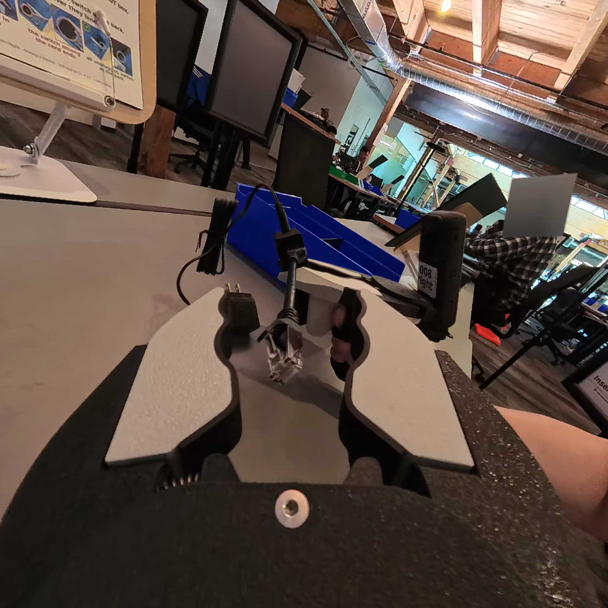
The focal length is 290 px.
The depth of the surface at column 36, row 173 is 40 centimeters.
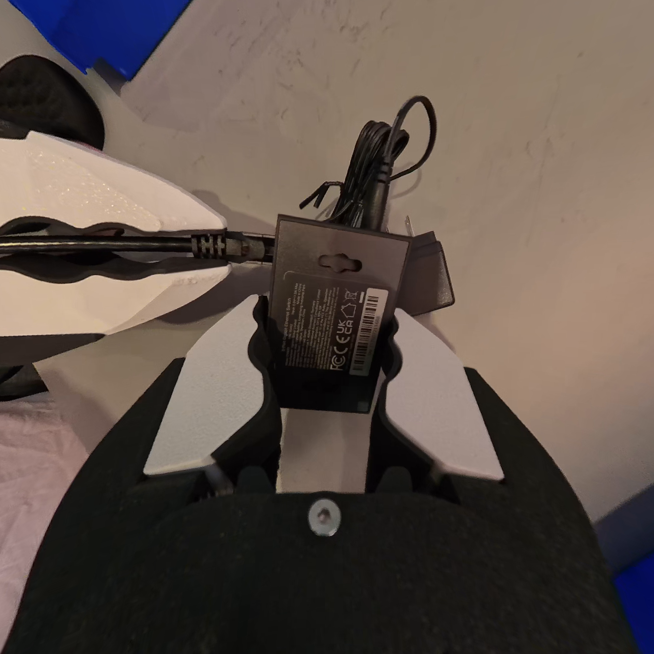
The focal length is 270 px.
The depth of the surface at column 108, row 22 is 19 centimeters.
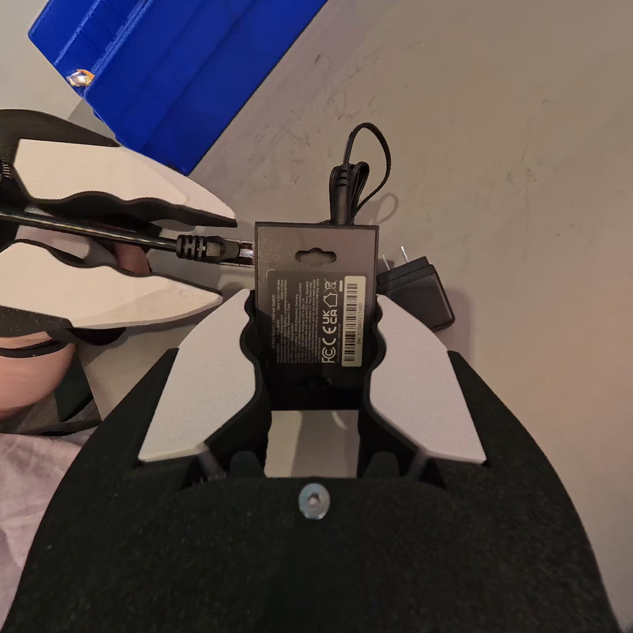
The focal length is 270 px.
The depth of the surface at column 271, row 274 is 11 centimeters.
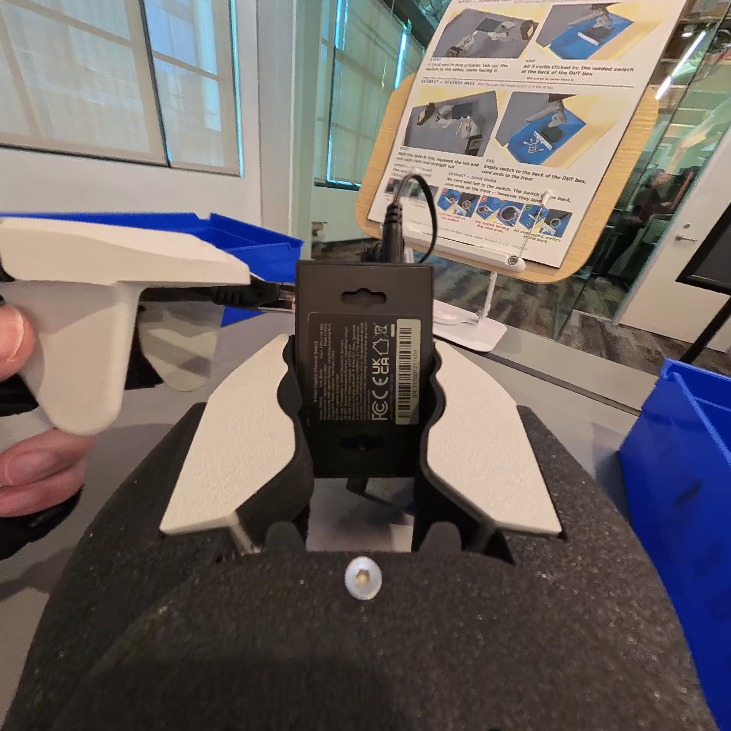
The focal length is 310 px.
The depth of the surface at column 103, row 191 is 223 centimeters.
